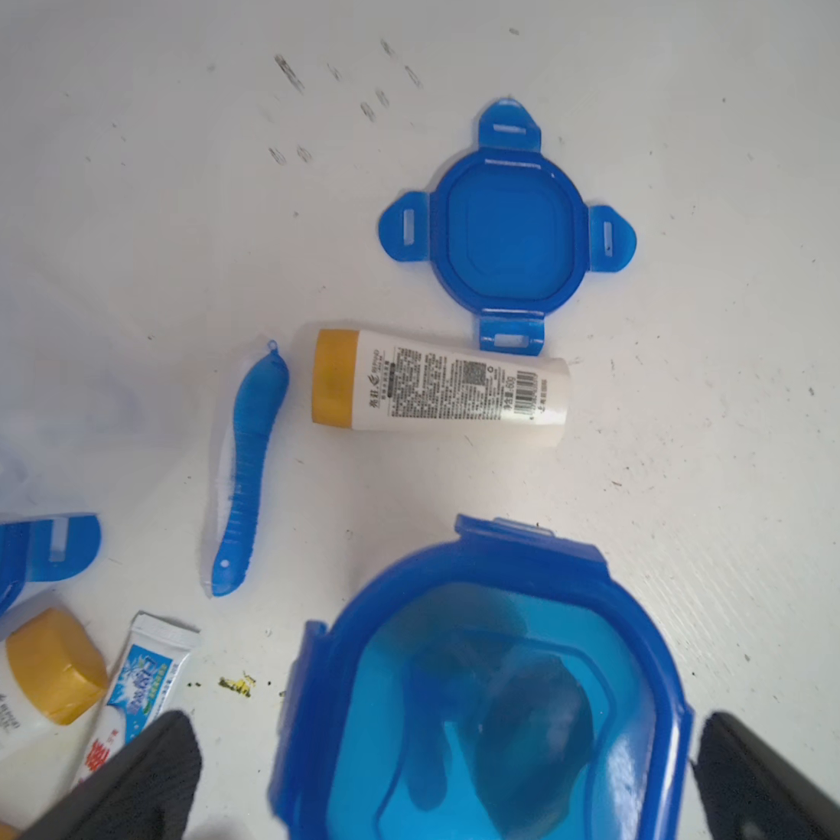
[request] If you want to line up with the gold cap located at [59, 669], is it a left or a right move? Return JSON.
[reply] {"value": "left"}
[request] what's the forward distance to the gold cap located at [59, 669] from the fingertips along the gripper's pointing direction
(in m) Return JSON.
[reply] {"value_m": 0.079}
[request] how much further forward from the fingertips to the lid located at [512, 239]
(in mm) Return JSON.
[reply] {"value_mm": 210}
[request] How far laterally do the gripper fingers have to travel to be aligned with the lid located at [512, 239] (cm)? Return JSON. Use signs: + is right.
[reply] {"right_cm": 4.6}
